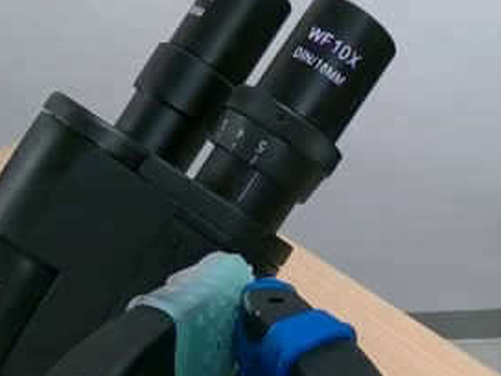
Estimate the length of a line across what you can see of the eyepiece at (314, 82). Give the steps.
Actual size ≈ 6.1 cm
Edges: (234, 203), (362, 12)
Apparent size = √((362 - 234)² + (203 - 12)²) = 230 px
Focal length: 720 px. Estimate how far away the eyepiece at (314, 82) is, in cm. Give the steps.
Distance from the camera = focal length × actual size / apparent size = 720 × 6.1 / 230 = 19.1 cm
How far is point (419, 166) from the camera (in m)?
1.173
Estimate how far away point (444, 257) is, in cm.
132.3
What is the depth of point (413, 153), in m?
1.155
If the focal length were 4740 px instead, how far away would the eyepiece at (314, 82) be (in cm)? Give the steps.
Distance from the camera = focal length × actual size / apparent size = 4740 × 6.1 / 230 = 125.7 cm
